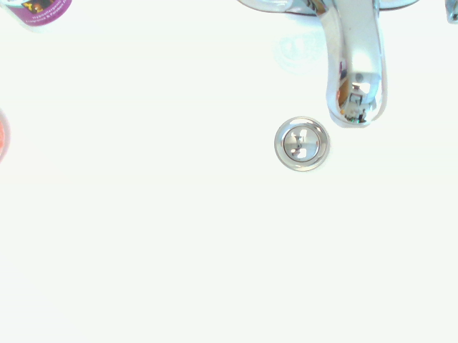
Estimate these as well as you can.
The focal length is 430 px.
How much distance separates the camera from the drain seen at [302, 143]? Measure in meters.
0.477
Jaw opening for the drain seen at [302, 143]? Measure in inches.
2.3
